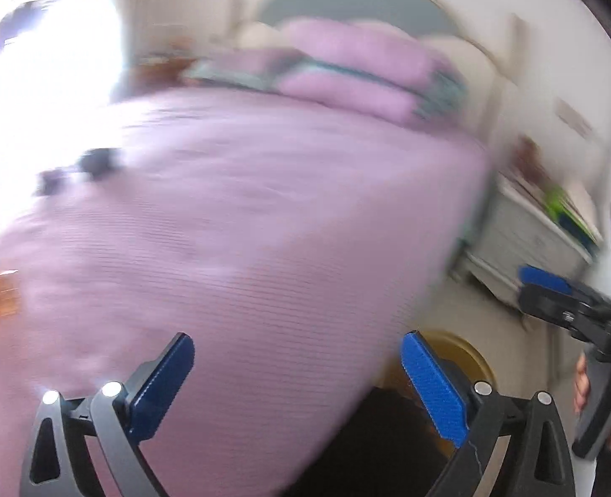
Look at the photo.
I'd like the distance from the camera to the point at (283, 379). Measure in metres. About 0.133 metres.
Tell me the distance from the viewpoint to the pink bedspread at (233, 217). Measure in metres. About 0.229 metres.
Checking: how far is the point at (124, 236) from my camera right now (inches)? About 7.3 inches.
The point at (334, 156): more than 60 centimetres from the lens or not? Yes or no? No.
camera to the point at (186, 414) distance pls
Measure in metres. About 0.100 metres.
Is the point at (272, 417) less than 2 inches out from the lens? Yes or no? No.
